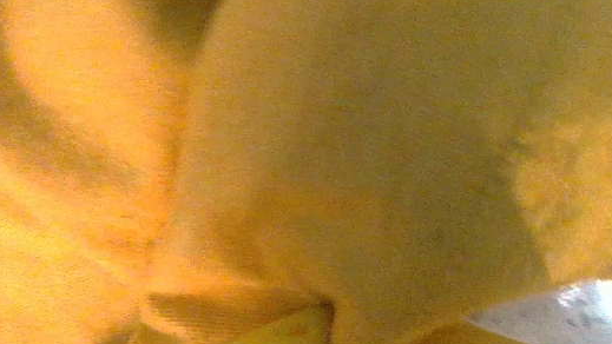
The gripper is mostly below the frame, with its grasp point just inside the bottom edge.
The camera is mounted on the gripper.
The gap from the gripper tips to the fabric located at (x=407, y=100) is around 2 inches.
